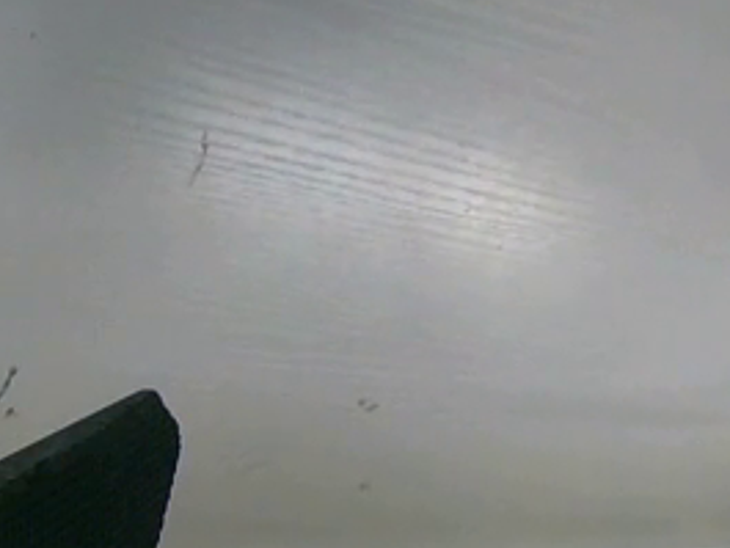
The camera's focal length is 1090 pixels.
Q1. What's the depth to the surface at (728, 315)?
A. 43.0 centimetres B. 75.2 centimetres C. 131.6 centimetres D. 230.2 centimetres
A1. A. 43.0 centimetres

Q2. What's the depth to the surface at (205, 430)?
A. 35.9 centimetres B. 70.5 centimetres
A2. A. 35.9 centimetres

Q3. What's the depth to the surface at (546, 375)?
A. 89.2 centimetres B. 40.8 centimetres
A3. B. 40.8 centimetres

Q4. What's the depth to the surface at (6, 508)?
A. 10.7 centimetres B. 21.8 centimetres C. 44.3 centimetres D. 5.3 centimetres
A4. A. 10.7 centimetres

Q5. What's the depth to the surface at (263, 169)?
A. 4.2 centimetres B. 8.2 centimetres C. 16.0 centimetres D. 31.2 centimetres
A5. D. 31.2 centimetres

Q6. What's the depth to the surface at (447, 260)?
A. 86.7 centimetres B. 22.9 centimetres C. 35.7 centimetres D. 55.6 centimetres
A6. C. 35.7 centimetres

